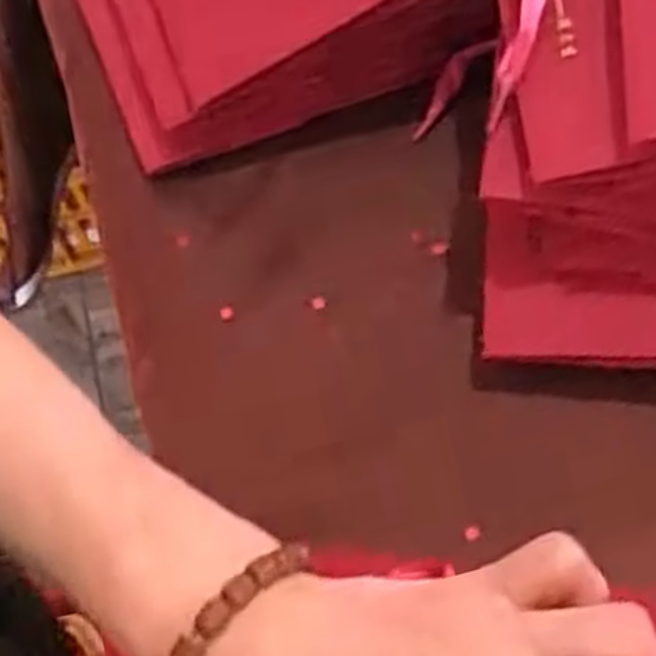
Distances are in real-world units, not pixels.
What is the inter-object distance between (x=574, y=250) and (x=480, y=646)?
177mm

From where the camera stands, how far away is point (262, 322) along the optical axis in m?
0.415

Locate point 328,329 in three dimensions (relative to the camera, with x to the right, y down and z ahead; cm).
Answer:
(0.1, 0.2, 41.3)

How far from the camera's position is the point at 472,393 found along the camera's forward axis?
0.399 m

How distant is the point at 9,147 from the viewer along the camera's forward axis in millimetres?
922

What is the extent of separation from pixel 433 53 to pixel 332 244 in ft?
0.301

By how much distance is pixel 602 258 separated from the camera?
37.5 centimetres

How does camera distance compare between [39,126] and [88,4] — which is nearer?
[88,4]

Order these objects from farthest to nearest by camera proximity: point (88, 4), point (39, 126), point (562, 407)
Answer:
point (39, 126), point (88, 4), point (562, 407)

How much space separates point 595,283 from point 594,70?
74 millimetres

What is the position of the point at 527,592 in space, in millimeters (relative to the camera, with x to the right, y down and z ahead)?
(52, 69, 259)

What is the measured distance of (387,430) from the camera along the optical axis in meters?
0.401

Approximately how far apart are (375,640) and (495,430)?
0.163 metres

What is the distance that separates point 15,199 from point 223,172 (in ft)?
1.855

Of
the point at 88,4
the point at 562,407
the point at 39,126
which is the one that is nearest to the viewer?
the point at 562,407

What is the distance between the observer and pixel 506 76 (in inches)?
14.83

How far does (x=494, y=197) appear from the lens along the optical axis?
374mm

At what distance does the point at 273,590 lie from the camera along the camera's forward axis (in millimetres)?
257

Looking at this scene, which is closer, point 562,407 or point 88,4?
point 562,407

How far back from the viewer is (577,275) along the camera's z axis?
37.9 cm

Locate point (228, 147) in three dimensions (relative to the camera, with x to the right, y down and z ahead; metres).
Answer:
(-0.040, -0.073, 0.449)
